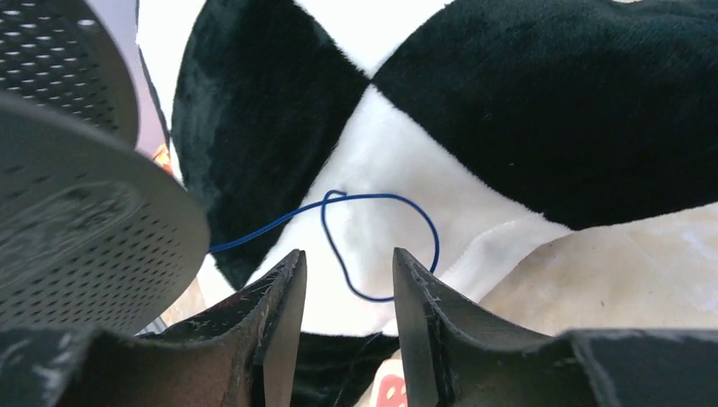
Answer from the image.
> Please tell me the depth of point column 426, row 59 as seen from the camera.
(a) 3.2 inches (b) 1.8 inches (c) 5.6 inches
(c)
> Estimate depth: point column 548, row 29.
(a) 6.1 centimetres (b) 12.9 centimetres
(b)
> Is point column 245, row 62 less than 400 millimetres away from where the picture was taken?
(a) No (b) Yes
(b)
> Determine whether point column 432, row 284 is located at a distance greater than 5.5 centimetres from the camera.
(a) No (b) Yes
(b)
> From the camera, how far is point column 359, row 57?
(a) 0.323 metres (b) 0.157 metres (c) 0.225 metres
(b)
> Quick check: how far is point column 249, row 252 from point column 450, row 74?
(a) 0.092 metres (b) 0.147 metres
(b)
